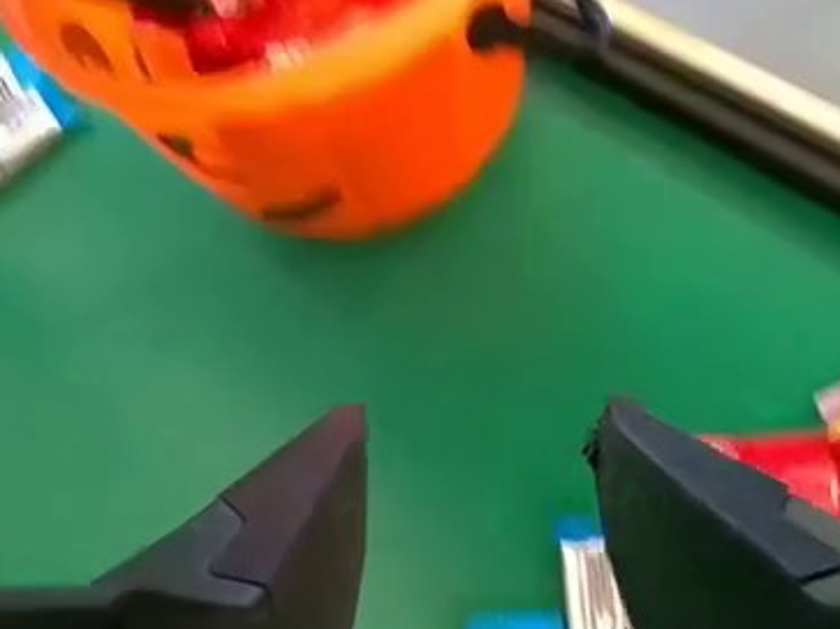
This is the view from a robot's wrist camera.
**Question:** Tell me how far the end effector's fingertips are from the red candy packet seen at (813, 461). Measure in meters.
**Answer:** 0.192

